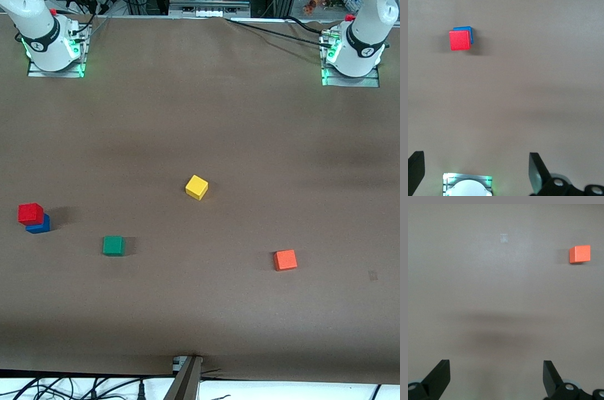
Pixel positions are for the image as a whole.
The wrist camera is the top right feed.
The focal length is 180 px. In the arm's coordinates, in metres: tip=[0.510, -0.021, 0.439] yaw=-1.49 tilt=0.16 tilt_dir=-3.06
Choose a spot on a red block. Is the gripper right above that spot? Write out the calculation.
Red block: pixel (460, 40)
Going straight down, the gripper lands at: (485, 73)
Error right in the image ≈ -0.064 m
Error up in the image ≈ 0.105 m
Image right, in the arm's axes = (cos(yaw), sin(yaw)) = (cos(-1.49), sin(-1.49)) = (0.081, -0.997)
Image up, in the arm's axes = (-sin(yaw), cos(yaw)) = (0.997, 0.081)
Move = error right * image right + error up * image up = -0.064 * (0.081, -0.997) + 0.105 * (0.997, 0.081) = (0.100, 0.072) m
Target = tip + move = (0.510, -0.021) + (0.100, 0.072) = (0.610, 0.051) m
Distance to move = sqrt(0.100^2 + 0.072^2) = 0.123 m
Lined up (within 0.02 m)? 0.123 >= 0.02, so no
